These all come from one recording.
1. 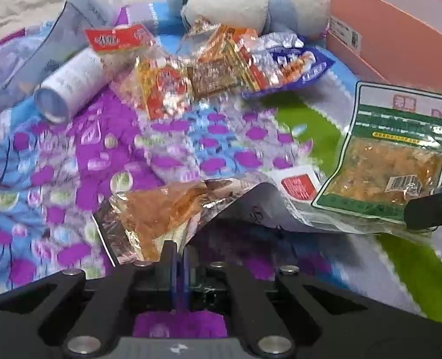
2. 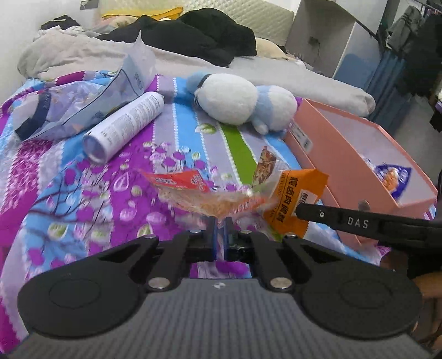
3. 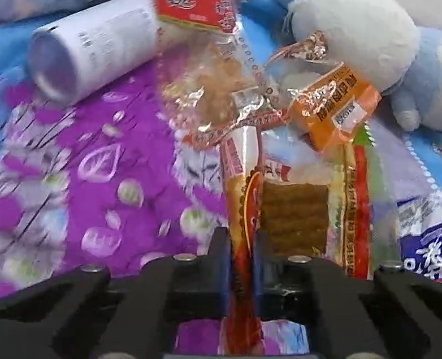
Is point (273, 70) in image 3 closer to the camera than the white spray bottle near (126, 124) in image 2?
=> Nope.
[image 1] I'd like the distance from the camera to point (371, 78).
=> Roughly 35.8 cm.
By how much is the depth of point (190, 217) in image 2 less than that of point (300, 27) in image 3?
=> 15.9 cm.
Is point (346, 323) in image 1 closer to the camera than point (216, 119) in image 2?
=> Yep.
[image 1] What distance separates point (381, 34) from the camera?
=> Roughly 31.3 cm.
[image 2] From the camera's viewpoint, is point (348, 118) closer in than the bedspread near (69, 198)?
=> Nope.
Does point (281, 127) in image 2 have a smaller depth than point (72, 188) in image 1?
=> Nope.
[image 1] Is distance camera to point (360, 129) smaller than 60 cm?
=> Yep.
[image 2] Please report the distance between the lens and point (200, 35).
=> Roughly 64.3 cm.
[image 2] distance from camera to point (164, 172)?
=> Roughly 31.1 cm.
